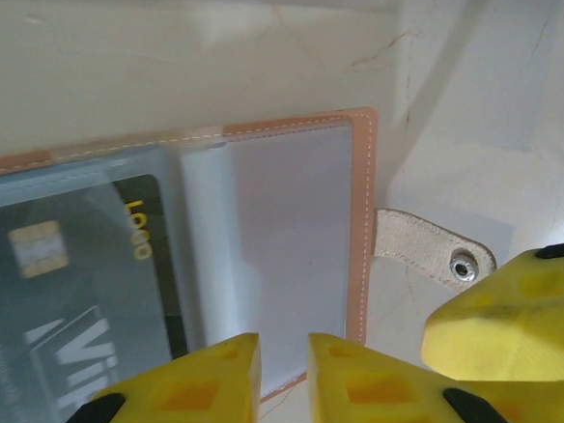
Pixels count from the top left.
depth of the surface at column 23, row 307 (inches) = 3.1
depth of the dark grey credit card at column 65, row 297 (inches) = 3.3
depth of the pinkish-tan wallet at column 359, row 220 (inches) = 6.2
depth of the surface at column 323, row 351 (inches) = 3.1
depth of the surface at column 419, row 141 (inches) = 7.0
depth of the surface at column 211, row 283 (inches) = 4.5
